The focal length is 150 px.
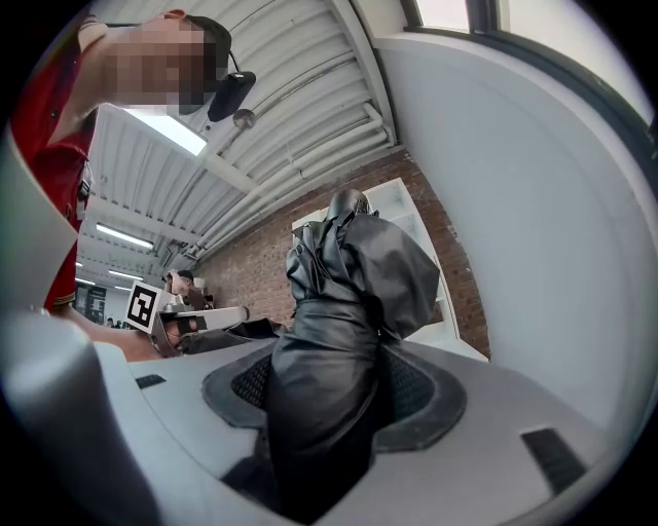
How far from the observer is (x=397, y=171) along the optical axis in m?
1.452

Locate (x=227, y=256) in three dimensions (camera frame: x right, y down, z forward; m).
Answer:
(-1.842, -0.096, 2.475)

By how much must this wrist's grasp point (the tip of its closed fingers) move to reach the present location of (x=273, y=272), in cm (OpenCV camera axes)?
(-70.3, 8.5, 175.8)

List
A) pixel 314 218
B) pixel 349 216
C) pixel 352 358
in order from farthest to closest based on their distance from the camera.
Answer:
pixel 314 218 > pixel 349 216 > pixel 352 358

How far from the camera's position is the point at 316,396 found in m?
0.067

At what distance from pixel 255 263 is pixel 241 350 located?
2.241 meters

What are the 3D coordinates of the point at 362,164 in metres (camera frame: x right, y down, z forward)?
(0.377, -1.163, 1.667)

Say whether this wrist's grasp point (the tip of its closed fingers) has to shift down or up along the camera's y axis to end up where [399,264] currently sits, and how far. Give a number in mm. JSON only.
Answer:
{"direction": "up", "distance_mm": 51}

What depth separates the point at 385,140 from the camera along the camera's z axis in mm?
1337

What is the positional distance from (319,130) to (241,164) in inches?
42.80

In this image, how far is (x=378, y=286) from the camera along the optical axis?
0.288ft

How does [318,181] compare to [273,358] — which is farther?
[318,181]

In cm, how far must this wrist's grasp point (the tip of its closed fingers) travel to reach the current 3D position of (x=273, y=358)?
3.8

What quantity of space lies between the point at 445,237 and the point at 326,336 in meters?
1.436

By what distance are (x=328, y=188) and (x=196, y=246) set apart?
8.608 feet

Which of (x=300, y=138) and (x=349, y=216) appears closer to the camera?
(x=349, y=216)

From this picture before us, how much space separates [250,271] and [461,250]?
245.7cm

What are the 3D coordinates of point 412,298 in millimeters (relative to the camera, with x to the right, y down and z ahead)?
(54, 24, 93)

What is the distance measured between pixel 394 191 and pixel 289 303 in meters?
1.526

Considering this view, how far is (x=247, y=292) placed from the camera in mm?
2024

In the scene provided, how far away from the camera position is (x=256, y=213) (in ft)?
6.725

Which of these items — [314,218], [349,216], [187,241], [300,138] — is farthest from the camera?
[187,241]

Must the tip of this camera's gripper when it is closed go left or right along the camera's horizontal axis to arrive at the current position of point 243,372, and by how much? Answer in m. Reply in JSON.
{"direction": "left", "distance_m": 0.034}

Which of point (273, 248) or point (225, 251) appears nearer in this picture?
point (273, 248)

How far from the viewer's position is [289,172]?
1.559 metres

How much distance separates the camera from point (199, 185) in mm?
1723

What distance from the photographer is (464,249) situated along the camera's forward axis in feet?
3.345
